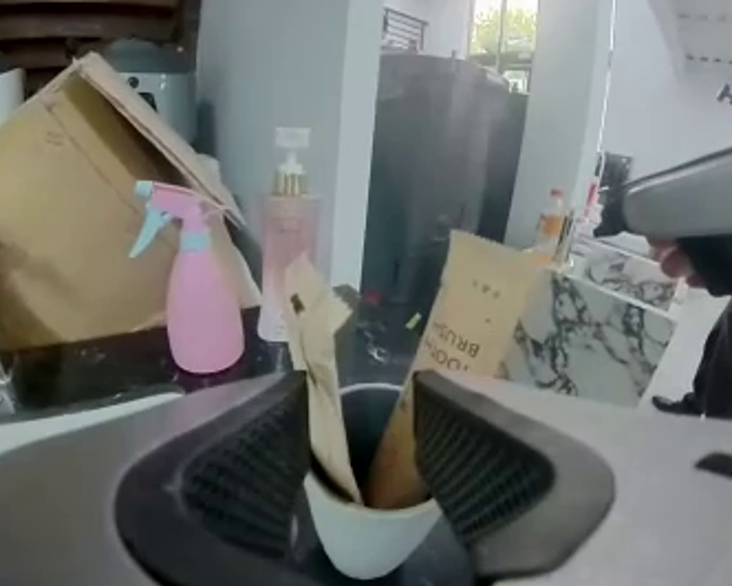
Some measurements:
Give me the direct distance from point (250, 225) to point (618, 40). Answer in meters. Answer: 4.74
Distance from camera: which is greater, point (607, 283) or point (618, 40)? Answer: point (618, 40)
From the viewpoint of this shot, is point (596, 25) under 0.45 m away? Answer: No
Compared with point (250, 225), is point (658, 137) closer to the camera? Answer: No
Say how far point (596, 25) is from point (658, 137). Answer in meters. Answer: 3.41
